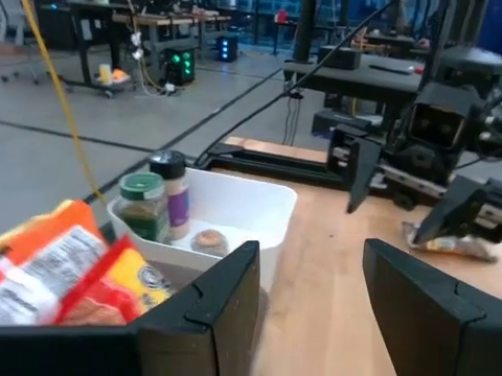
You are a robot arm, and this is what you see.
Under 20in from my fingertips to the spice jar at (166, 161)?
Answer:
Yes
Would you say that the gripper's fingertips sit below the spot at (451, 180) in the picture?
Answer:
Yes
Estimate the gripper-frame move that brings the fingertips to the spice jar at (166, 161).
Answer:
5.6in left, 1.8in down, 11.3in forward
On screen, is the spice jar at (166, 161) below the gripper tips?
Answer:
No
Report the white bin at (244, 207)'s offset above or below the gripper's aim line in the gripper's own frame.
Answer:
4.9in down
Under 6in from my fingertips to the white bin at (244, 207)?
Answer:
No
